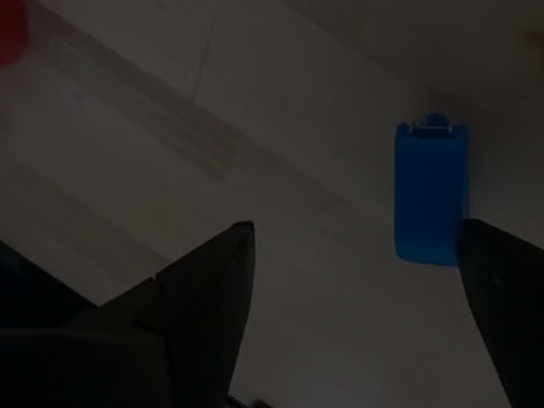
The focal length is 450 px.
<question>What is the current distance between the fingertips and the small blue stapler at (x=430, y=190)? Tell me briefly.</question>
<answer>2.2 cm.</answer>
